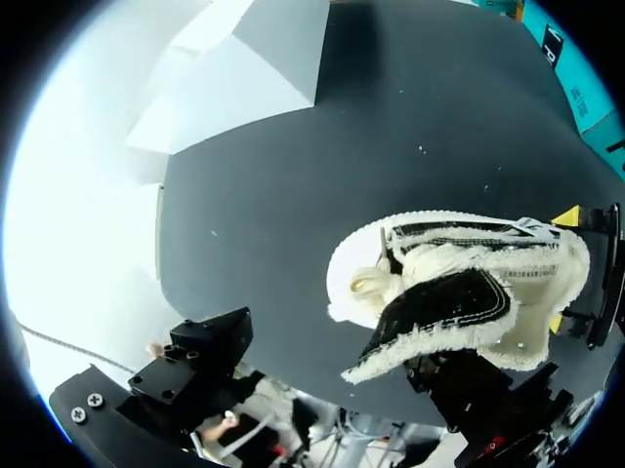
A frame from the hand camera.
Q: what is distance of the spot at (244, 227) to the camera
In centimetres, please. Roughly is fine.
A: Its depth is about 26 centimetres.
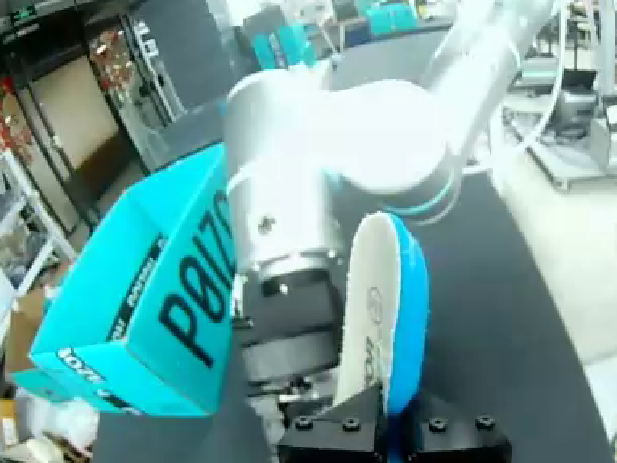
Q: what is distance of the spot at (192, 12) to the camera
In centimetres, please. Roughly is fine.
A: Its depth is about 135 centimetres.
